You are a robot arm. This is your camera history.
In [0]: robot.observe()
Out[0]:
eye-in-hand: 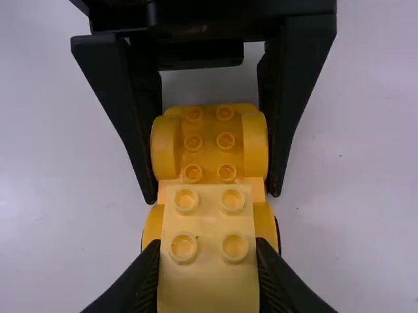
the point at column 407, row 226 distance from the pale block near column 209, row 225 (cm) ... 11.1
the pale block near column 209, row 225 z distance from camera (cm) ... 9.0
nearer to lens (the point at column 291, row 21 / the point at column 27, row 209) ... point at column 291, row 21
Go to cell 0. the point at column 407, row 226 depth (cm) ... 13.1
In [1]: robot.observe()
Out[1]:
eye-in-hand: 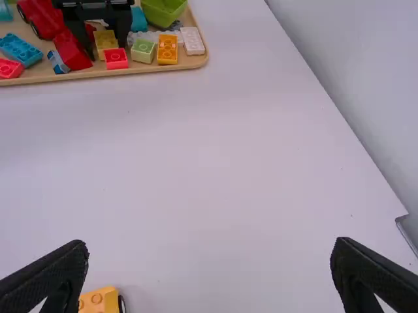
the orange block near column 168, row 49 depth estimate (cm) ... 41.8
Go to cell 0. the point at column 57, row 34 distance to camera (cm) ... 20.1
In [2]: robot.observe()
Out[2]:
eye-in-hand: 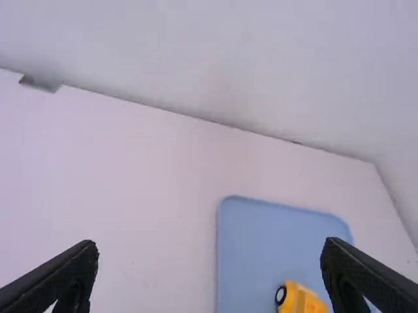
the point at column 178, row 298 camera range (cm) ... 34.5
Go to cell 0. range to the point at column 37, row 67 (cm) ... 18.9
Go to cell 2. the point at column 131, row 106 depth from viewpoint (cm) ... 53.3
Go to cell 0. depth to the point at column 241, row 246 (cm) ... 8.6
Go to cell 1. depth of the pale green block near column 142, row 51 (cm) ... 40.9
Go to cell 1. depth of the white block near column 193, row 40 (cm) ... 45.6
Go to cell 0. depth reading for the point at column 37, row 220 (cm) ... 14.5
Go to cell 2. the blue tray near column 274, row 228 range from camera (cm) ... 45.9
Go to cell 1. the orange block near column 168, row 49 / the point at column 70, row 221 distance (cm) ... 29.6
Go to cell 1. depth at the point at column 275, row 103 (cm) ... 42.6
